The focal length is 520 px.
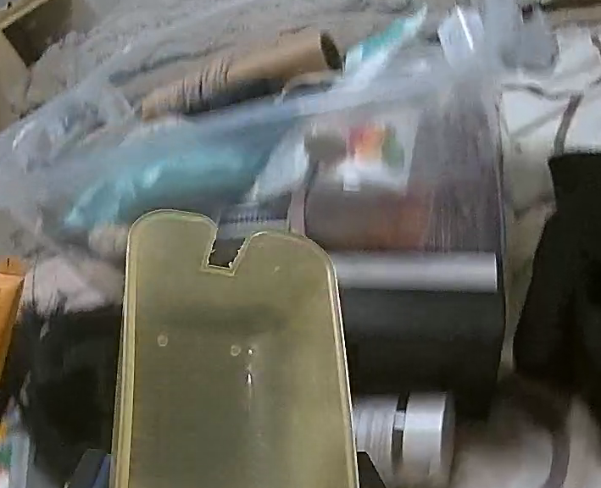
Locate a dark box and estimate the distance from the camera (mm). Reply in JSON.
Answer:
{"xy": [425, 332], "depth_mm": 238}

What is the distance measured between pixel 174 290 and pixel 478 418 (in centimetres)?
21.1

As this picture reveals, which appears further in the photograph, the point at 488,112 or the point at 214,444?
the point at 488,112

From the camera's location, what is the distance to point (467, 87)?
18.8 centimetres

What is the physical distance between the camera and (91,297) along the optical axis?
1.782ft

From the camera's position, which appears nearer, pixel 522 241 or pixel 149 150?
pixel 149 150

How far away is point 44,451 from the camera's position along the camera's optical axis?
0.320 m

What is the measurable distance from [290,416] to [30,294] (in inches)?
23.06

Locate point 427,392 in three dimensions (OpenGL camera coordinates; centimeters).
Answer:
(6.8, -7.5, -26.0)

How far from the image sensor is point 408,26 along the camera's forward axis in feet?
0.992

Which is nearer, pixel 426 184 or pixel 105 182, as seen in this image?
pixel 426 184

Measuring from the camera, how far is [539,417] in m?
0.266

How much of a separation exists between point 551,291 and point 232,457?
0.735 feet

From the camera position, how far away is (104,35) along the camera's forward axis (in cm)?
90.4

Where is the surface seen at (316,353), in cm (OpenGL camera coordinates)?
(0.5, -3.0, -14.2)

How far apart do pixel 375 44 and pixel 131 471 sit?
0.986 feet

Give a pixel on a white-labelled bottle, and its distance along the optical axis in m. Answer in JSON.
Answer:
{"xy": [417, 434], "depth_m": 0.246}

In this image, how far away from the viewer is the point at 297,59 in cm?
41.7

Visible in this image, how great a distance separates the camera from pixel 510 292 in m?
0.342
